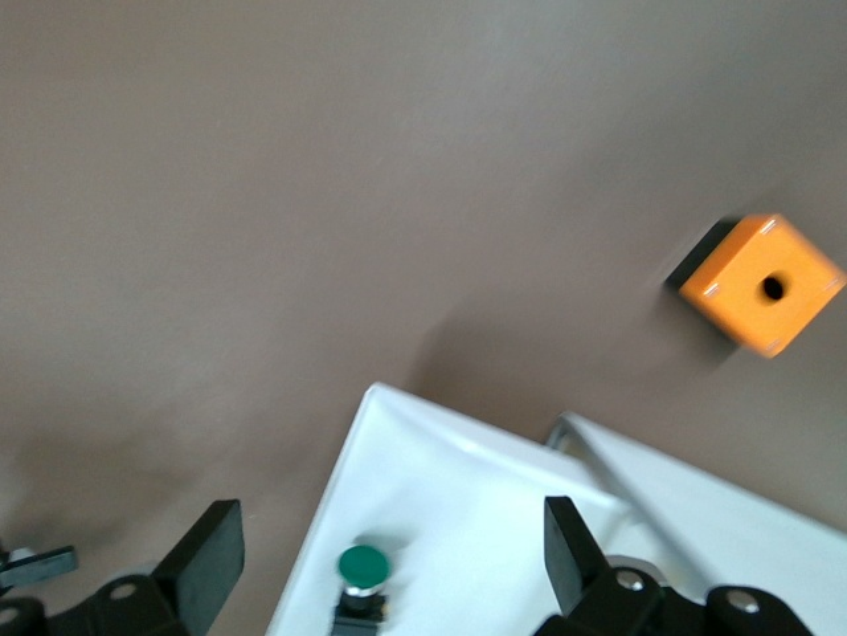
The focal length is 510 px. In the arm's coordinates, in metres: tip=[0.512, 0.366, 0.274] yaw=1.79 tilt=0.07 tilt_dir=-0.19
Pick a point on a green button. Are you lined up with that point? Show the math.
Green button: pixel (363, 566)
Spot straight below the gripper: (420, 331)
Error right in the picture ≈ -0.039 m
Error up in the picture ≈ -0.146 m
Picture right, in the arm's axes = (cos(yaw), sin(yaw)) = (cos(1.79), sin(1.79)) = (-0.217, 0.976)
Picture up, in the arm's axes = (-sin(yaw), cos(yaw)) = (-0.976, -0.217)
Move = error right · picture right + error up · picture up = -0.039 · (-0.217, 0.976) + (-0.146) · (-0.976, -0.217) = (0.151, -0.006) m
Target = tip + move = (0.512, 0.366) + (0.151, -0.006) = (0.663, 0.360) m
Distance to move = √(0.151² + (-0.006)²) = 0.151 m
Lined up (within 0.02 m)? 0.151 ≥ 0.02, so no
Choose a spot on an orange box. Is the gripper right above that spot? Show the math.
Orange box: pixel (760, 281)
Spot straight below the gripper: (420, 331)
Error right in the picture ≈ 0.248 m
Error up in the picture ≈ 0.047 m
Picture right, in the arm's axes = (cos(yaw), sin(yaw)) = (cos(1.79), sin(1.79)) = (-0.217, 0.976)
Picture up, in the arm's axes = (-sin(yaw), cos(yaw)) = (-0.976, -0.217)
Move = error right · picture right + error up · picture up = 0.248 · (-0.217, 0.976) + 0.047 · (-0.976, -0.217) = (-0.100, 0.232) m
Target = tip + move = (0.512, 0.366) + (-0.100, 0.232) = (0.412, 0.598) m
Distance to move = √((-0.100)² + 0.232²) = 0.253 m
Lined up (within 0.02 m)? 0.253 ≥ 0.02, so no
